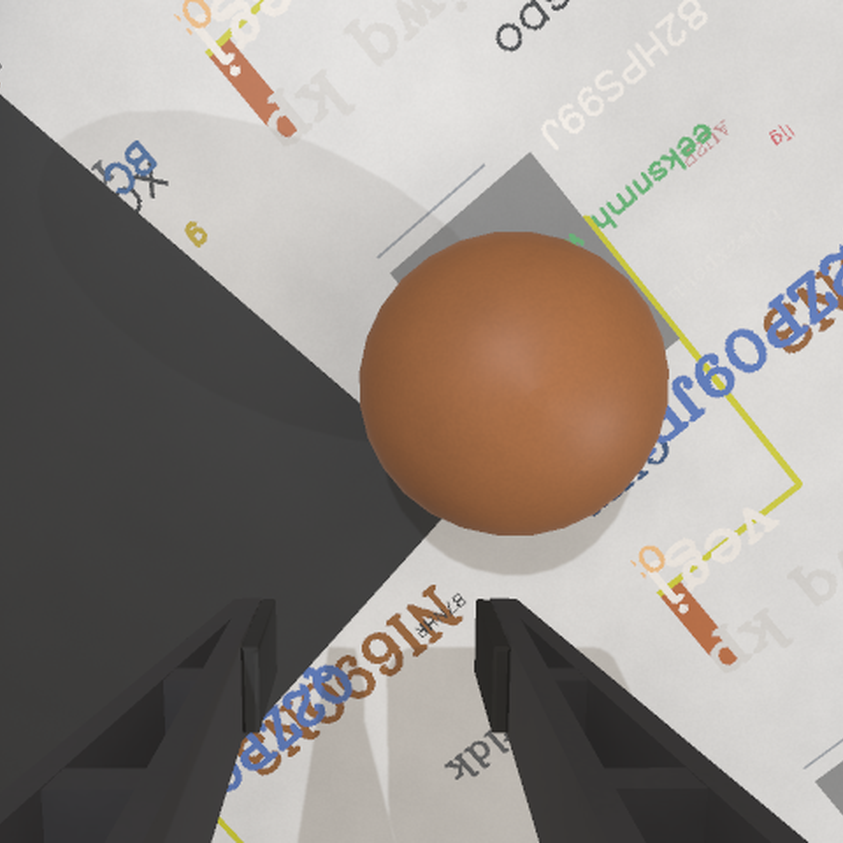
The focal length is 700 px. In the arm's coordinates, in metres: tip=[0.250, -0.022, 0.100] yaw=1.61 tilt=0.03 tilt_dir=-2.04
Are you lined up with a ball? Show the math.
Ball: pixel (513, 383)
Going straight down, the gripper lands at: (382, 515)
Gap right in the picture ≈ 0.024 m
Gap up in the picture ≈ 0.041 m
Picture right, in the arm's axes = (cos(yaw), sin(yaw)) = (cos(1.61), sin(1.61)) = (-0.039, 0.999)
Picture up, in the arm's axes = (-sin(yaw), cos(yaw)) = (-0.999, -0.039)
Move = gap right * picture right + gap up * picture up = 0.024 * (-0.039, 0.999) + 0.041 * (-0.999, -0.039) = (-0.042, 0.022) m
Goal = tip + move = (0.250, -0.022) + (-0.042, 0.022) = (0.208, 0.000) m
Length of the move = sqrt((-0.042)^2 + 0.022^2) = 0.047 m
Lined up (within 0.02 m)? 0.047 >= 0.02, so no
